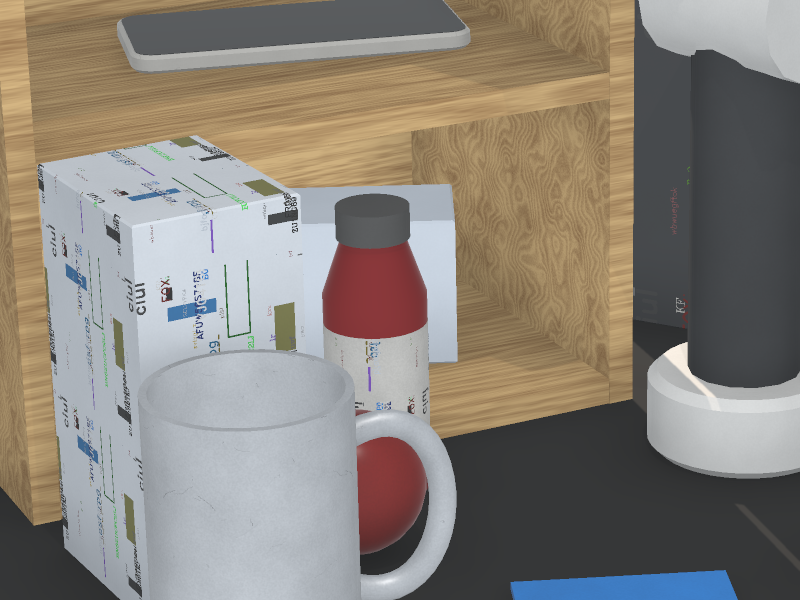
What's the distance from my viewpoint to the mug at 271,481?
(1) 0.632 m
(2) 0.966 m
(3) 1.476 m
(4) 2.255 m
(2) 0.966 m
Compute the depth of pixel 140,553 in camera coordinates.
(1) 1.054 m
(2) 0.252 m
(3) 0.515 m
(1) 1.054 m
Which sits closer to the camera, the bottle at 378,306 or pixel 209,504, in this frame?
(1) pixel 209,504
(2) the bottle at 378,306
(1) pixel 209,504
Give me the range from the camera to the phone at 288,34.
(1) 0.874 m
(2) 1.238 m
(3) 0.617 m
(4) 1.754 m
(2) 1.238 m
